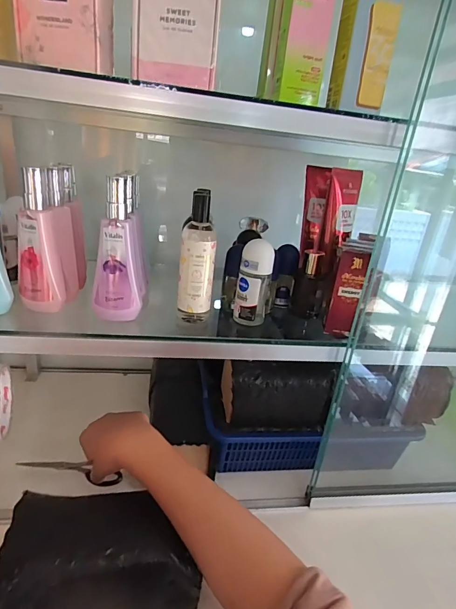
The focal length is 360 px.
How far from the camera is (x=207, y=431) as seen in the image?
509 mm

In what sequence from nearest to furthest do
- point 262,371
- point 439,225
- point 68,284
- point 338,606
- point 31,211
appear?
point 338,606
point 31,211
point 68,284
point 262,371
point 439,225

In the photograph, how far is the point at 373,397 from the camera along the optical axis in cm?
133.8

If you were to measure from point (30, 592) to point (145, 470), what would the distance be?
0.13m

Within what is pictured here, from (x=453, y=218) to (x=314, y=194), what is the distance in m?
1.80

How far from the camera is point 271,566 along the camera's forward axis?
1.085 ft

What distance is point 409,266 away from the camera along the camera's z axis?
90.09 inches

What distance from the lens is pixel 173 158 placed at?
2.533 ft

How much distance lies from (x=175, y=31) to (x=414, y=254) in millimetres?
2264

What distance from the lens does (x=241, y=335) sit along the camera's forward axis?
0.46 meters

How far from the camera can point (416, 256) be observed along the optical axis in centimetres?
222.3

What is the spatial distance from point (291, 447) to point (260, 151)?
0.57 meters

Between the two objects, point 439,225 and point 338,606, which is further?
point 439,225

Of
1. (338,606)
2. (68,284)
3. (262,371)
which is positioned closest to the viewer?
(338,606)

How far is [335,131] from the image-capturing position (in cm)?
38.9

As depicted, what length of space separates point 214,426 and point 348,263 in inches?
11.33

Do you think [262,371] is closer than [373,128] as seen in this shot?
No

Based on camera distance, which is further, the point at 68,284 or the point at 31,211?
the point at 68,284

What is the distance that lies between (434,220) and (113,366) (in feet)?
6.64

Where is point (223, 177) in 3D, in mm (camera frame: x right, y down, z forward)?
(-10, -274, 784)

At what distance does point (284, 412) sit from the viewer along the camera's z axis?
0.50m

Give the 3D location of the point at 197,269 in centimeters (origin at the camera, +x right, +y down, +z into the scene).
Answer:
(-3.4, -4.0, 41.4)

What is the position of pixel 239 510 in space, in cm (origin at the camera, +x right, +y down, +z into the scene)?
(1.1, 20.5, 36.2)
